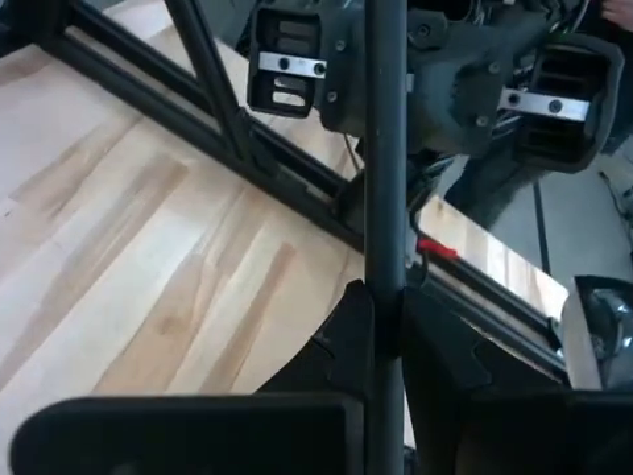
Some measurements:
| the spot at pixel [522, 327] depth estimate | 0.54 m |
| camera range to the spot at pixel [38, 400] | 0.29 m |
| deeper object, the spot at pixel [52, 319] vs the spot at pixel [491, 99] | The spot at pixel [52, 319] |
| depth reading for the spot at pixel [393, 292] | 0.10 m |
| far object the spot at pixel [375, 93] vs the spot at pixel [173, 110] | The spot at pixel [173, 110] |
